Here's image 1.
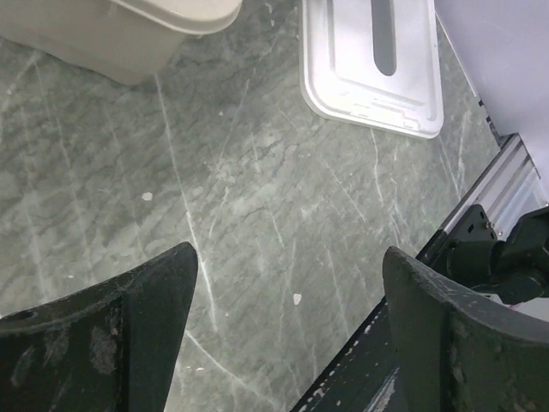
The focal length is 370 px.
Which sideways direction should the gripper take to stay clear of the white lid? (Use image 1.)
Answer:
Left.
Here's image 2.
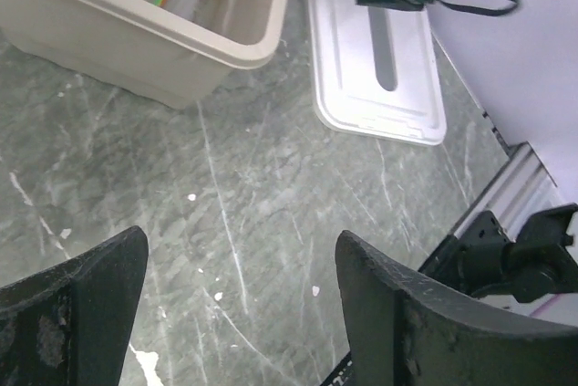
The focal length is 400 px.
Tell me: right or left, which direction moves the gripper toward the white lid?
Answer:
Right.
